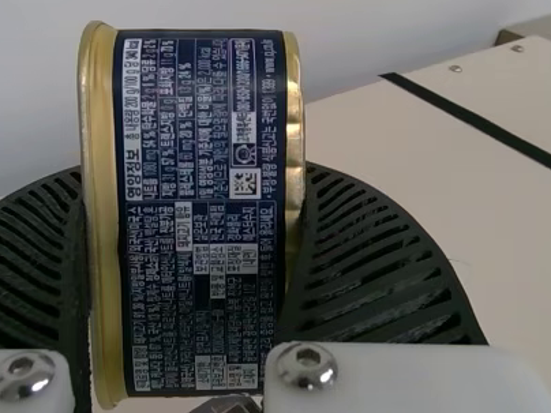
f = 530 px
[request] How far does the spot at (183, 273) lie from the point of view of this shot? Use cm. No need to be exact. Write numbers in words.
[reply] eleven centimetres
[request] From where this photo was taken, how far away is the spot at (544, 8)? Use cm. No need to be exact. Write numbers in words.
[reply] eighty centimetres
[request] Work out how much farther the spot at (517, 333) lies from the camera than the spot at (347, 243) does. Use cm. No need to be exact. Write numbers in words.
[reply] twenty-three centimetres
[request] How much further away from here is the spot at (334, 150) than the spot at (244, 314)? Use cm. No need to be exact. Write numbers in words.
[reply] thirty-three centimetres
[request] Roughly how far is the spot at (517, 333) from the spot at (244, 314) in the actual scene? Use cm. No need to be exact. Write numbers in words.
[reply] twenty-seven centimetres
